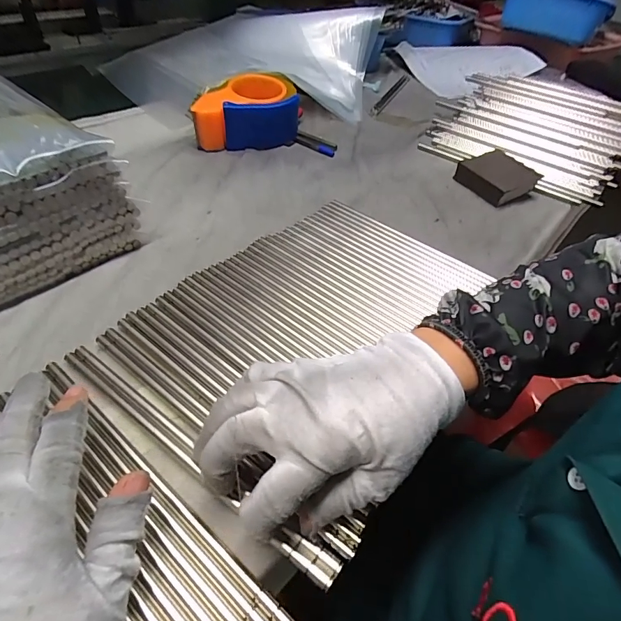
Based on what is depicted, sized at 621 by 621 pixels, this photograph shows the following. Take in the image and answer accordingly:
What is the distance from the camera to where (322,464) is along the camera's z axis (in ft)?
0.646

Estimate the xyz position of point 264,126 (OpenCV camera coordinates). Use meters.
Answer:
(-0.061, -0.245, 0.539)

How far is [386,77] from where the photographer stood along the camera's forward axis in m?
0.814

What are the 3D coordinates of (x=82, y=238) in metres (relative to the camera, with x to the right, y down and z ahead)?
(-0.196, -0.062, 0.348)

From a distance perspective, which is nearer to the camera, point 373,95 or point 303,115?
point 303,115

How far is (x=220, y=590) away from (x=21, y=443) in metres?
0.123

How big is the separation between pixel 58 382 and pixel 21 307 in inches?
3.64

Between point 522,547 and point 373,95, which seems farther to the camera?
point 373,95

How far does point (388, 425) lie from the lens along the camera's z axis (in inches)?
8.16

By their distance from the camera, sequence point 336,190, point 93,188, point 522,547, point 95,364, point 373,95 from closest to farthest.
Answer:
point 522,547
point 95,364
point 93,188
point 336,190
point 373,95

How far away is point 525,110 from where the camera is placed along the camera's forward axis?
0.633 metres

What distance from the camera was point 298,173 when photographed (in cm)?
51.3

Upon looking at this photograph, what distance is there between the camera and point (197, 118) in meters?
0.504

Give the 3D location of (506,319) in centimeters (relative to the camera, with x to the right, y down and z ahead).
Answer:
(12.0, 0.6, 24.7)

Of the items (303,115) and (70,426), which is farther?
(303,115)

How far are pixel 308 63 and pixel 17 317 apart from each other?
0.562 m

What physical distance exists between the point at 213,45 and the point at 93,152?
0.456 m

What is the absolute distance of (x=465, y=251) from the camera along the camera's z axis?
1.397 ft

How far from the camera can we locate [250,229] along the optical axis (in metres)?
0.419

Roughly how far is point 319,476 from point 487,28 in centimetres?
110.1

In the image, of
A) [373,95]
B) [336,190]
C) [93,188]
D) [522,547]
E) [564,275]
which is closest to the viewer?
[522,547]

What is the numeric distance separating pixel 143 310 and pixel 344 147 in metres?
0.380

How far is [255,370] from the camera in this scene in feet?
0.800
